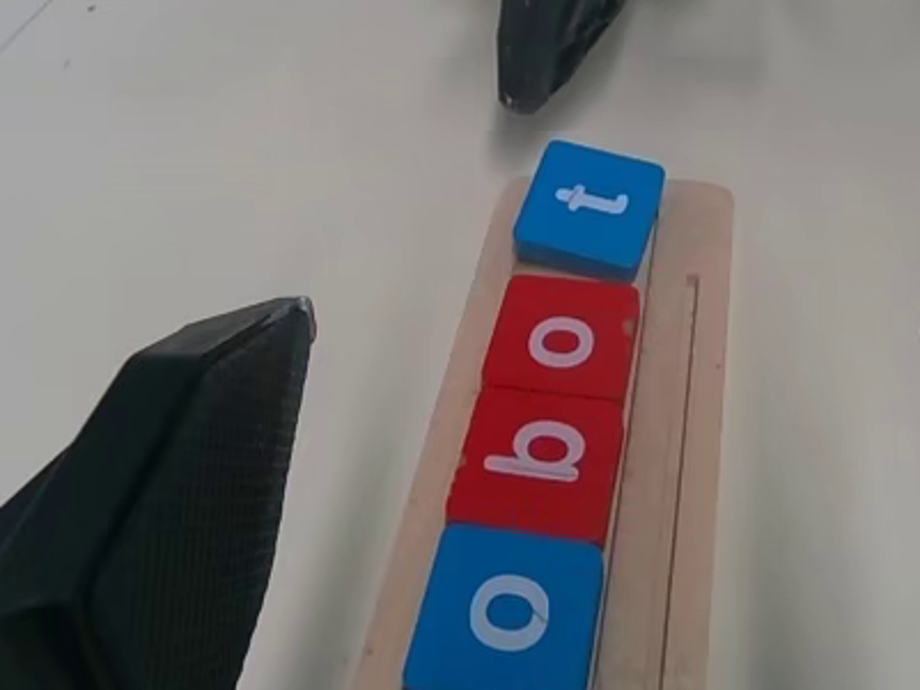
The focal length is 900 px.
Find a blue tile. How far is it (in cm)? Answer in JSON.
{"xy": [510, 608], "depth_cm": 16.4}
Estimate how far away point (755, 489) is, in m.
0.187
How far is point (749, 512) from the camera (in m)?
0.184
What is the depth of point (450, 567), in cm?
17.1
